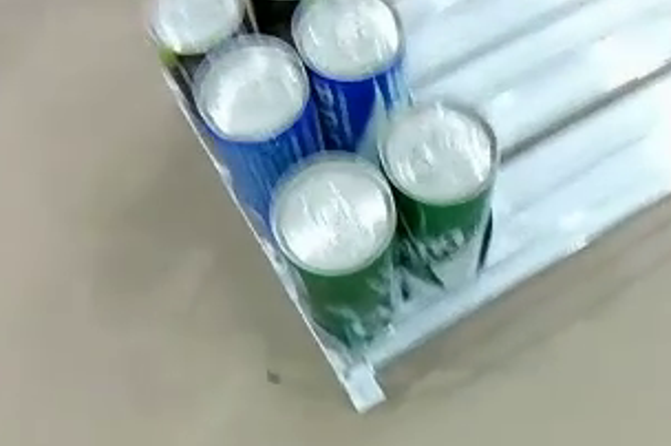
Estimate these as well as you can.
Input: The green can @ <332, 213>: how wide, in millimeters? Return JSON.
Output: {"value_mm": 47}
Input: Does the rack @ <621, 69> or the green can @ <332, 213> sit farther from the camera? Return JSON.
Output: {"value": "rack"}
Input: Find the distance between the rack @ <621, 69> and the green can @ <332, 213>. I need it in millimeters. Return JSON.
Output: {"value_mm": 275}
